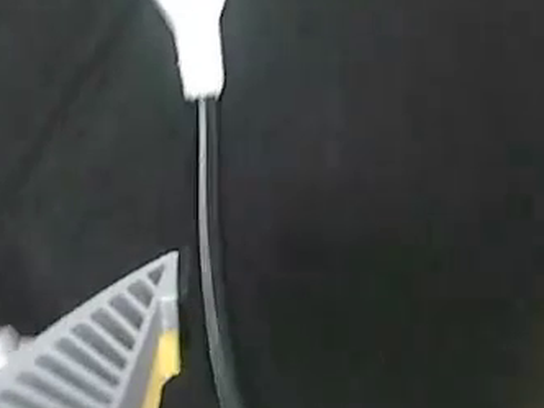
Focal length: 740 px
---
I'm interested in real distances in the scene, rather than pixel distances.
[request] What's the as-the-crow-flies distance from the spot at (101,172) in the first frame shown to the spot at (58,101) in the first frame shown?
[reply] Straight line: 0.019 m.
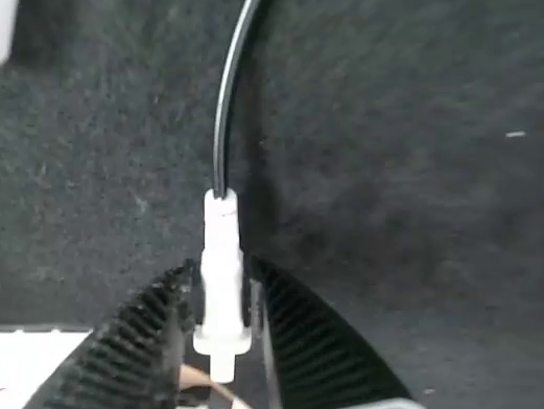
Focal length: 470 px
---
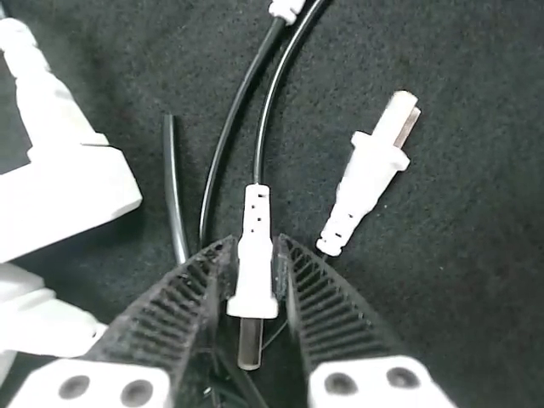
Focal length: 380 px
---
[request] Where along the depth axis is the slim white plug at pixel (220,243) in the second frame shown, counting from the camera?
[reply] Roughly 0.117 m.
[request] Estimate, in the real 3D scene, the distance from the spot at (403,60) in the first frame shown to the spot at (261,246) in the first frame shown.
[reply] About 0.060 m.
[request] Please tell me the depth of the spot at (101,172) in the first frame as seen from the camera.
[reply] 0.171 m.
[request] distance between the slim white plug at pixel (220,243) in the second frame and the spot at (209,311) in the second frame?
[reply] Just about 0.018 m.
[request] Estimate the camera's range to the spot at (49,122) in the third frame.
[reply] Roughly 0.109 m.
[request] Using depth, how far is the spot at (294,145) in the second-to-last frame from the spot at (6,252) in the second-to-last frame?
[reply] My estimate is 0.097 m.
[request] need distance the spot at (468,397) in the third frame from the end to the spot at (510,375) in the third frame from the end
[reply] Looks like 0.013 m.
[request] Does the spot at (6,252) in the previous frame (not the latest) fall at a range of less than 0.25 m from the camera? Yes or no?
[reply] Yes.
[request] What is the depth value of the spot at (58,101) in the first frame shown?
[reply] It's 0.168 m away.
